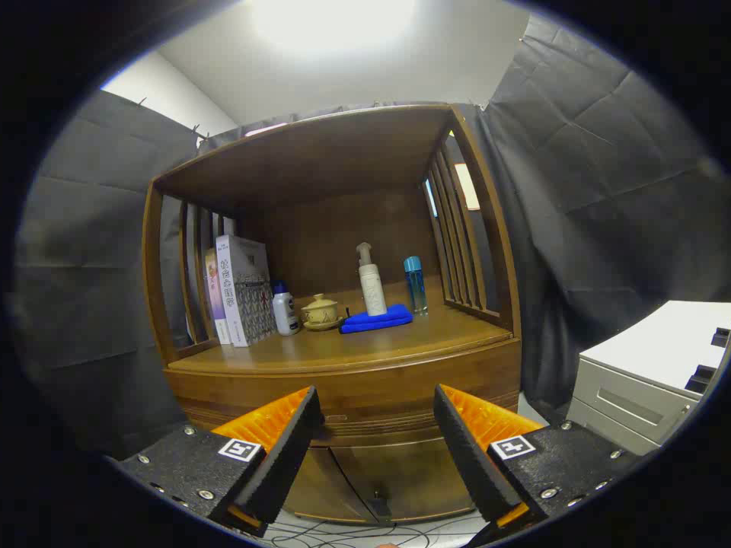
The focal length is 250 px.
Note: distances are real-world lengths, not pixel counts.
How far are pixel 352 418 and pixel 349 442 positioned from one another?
0.05 m

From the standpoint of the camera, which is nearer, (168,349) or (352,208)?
(168,349)

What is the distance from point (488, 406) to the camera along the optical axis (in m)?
0.10

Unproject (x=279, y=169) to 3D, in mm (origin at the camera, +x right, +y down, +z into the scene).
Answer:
(-169, -235, 428)

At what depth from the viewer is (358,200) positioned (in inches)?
25.53

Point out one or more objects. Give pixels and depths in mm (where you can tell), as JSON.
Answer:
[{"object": "pump bottle", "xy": [371, 281], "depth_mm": 548}, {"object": "blue bottle", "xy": [415, 283], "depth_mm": 530}, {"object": "blue cloth", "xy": [373, 323], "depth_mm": 461}, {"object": "grey cabinet", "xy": [642, 381]}, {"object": "drawer", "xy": [378, 422], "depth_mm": 261}, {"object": "lidded cup", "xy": [320, 310], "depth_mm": 511}]

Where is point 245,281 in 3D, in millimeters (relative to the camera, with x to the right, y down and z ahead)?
(-253, 15, 484)

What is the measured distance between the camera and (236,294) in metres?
0.44

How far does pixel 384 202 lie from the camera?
2.109 feet

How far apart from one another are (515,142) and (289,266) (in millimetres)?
1214

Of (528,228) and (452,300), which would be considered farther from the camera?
(528,228)

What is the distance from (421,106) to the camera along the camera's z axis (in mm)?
284

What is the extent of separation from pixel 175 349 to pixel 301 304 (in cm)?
35.6

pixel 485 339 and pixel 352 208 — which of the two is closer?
pixel 485 339

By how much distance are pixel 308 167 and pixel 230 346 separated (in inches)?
17.58

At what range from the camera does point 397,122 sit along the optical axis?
32.3 centimetres

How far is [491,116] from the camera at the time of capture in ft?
3.23

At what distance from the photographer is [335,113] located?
0.29 metres
